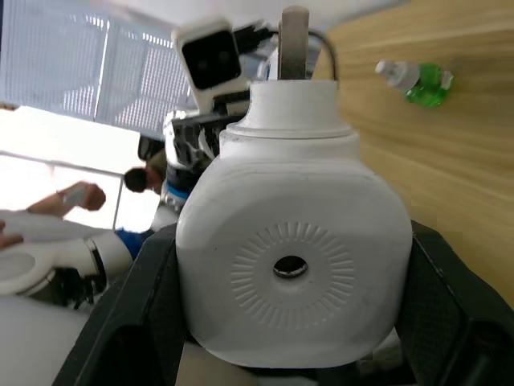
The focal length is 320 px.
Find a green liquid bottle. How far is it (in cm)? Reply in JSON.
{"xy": [426, 84], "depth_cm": 32.3}
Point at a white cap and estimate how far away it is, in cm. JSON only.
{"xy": [402, 74], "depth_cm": 31.3}
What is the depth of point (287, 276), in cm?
8.1
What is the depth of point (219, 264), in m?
0.07
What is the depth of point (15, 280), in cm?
28.5
